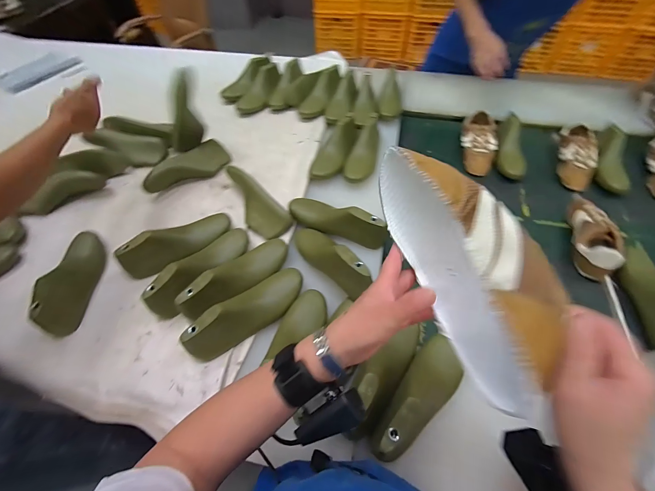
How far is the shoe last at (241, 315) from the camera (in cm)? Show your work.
Edge pixels: (185, 349), (301, 276)
Actual size ≈ 27.2 cm
Apparent size = √((301 − 185)² + (349 − 276)²) = 137 px
Focal length ≈ 290 px
Distance from the camera = focal length × actual size ÷ apparent size = 290 × 27.2 ÷ 137 = 57.6 cm
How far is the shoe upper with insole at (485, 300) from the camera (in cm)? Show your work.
Edge pixels: (385, 153), (535, 415)
Actual size ≈ 27.7 cm
Apparent size = √((535 − 385)² + (415 − 153)²) = 302 px
Distance from the camera = focal length × actual size ÷ apparent size = 290 × 27.7 ÷ 302 = 26.6 cm
